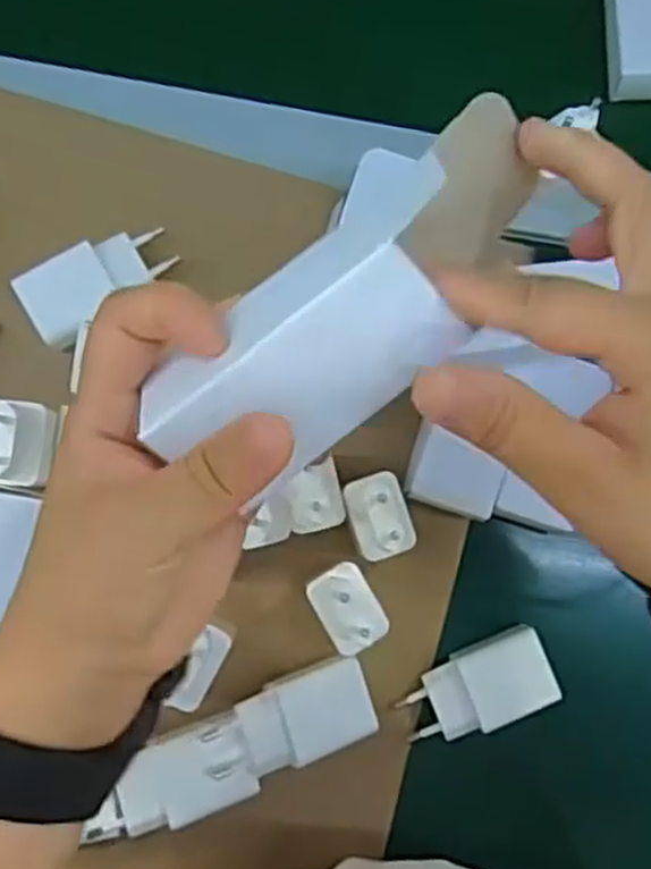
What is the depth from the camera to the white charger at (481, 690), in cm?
45.5
